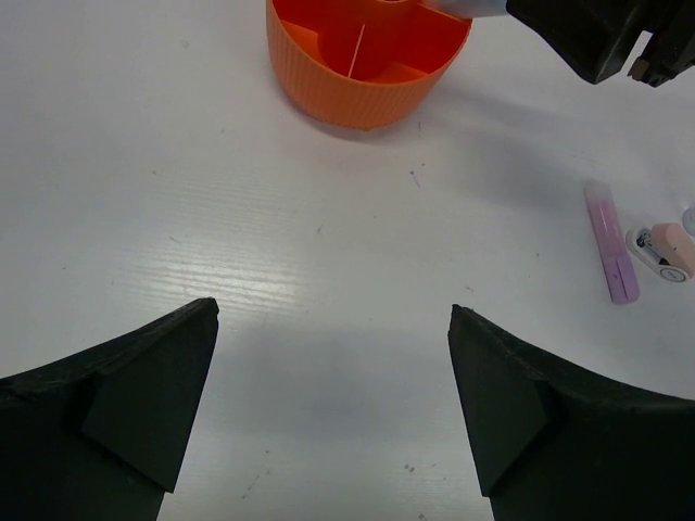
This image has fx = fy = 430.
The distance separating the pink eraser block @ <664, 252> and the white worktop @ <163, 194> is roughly 44.9 cm.
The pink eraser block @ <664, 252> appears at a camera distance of 39.4 cm.
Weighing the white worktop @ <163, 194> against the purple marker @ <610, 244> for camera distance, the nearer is the white worktop.
